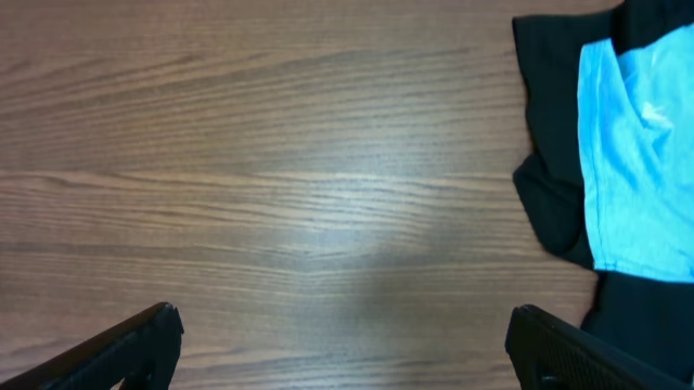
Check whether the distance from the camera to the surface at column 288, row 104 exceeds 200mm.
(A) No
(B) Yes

(B)

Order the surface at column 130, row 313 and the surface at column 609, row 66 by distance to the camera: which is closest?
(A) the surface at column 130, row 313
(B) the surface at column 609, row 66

(B)

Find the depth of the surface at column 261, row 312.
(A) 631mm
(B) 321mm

(B)

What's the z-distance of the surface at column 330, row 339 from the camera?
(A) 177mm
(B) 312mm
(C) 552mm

(B)

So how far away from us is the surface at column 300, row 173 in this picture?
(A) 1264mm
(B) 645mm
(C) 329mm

(C)

